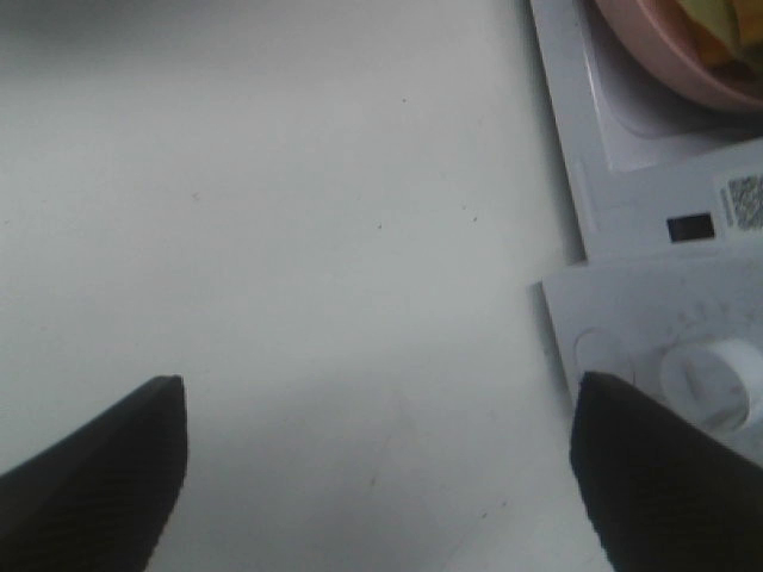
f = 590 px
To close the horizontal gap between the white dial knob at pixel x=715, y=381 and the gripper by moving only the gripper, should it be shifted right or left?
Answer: right
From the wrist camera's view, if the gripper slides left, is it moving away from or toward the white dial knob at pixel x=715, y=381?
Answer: away from
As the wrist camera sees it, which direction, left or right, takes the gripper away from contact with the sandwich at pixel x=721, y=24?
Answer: left
